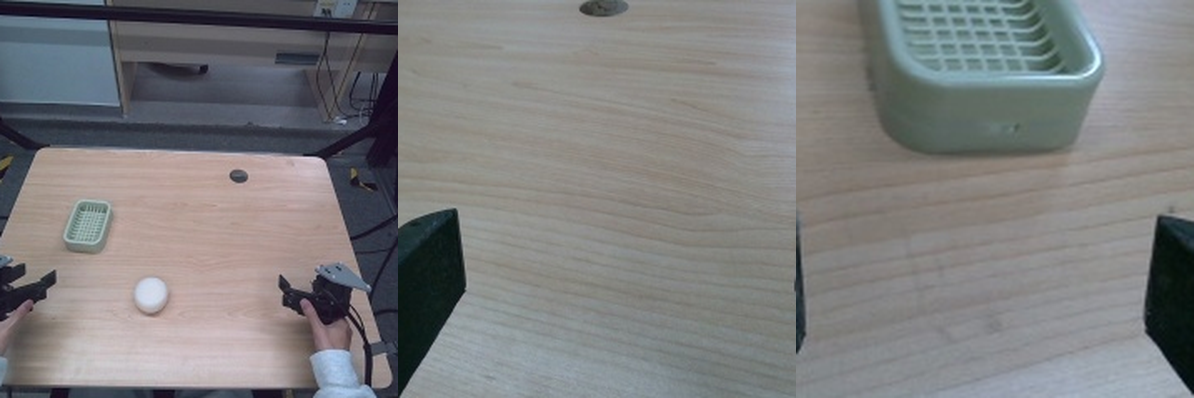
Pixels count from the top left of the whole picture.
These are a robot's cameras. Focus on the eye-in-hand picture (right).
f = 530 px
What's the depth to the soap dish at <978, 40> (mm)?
229 millimeters
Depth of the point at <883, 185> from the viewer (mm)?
190 millimeters
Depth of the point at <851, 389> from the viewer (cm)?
14.2 centimeters
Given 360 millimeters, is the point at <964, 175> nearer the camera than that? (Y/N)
Y
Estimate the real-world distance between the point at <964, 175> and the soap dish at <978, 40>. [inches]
2.5 inches
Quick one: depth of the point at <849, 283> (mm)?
162 millimeters
